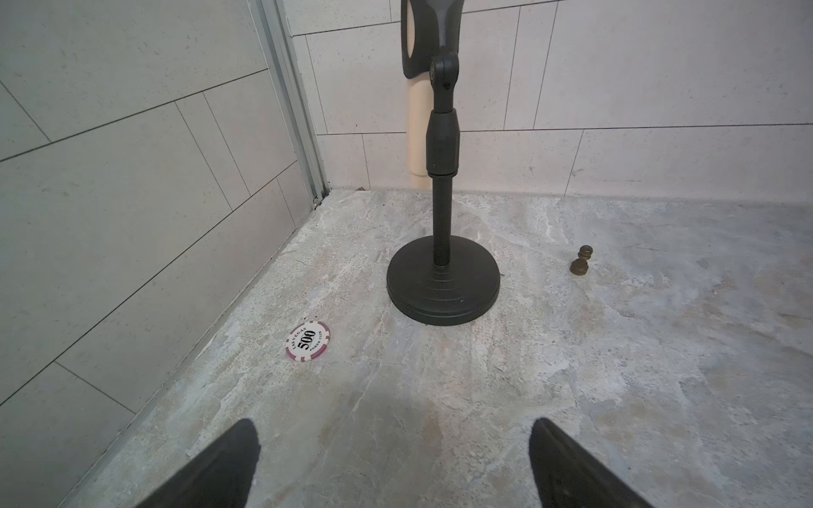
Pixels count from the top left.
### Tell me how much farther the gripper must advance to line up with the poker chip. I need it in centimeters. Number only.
14.2

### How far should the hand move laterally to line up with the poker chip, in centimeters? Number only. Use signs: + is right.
-7.8

